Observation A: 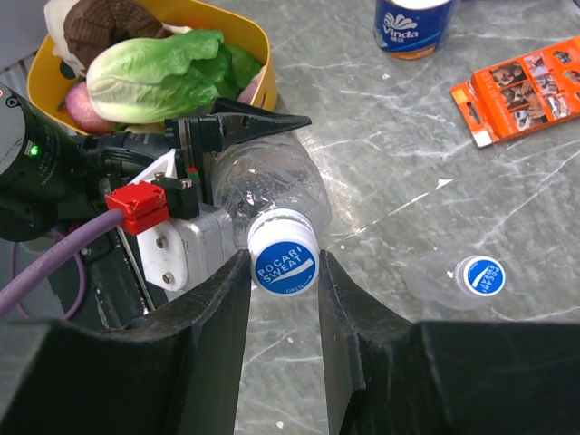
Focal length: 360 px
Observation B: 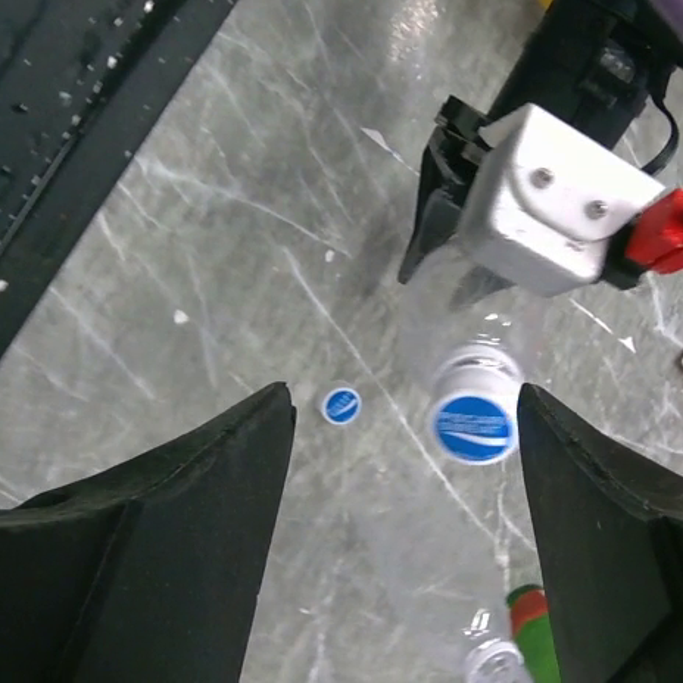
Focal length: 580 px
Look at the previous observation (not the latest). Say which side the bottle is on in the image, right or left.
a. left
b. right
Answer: b.
